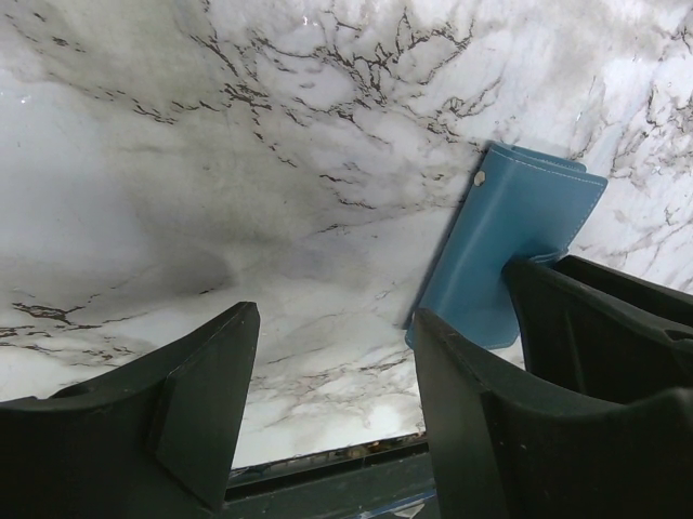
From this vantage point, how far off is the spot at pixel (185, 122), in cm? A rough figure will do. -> 12 cm
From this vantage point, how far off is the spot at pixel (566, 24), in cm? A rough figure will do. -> 17 cm
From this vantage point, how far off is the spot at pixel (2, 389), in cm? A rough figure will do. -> 14 cm
